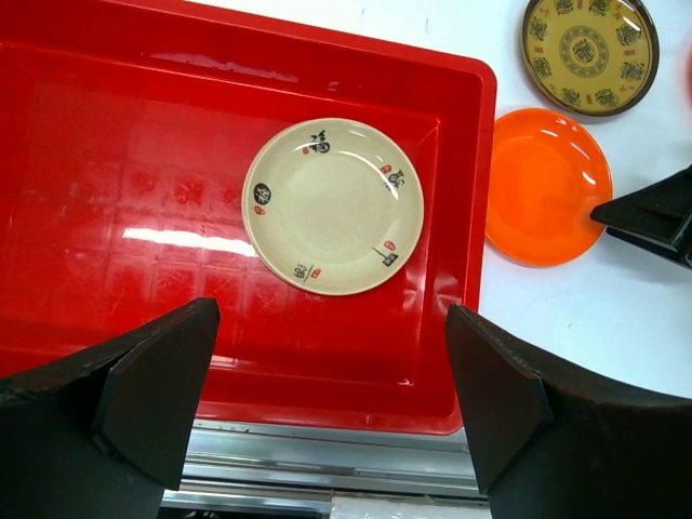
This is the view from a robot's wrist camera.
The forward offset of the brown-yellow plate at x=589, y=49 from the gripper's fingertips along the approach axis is 36.0cm.
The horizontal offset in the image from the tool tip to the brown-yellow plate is 25.1cm to the right.
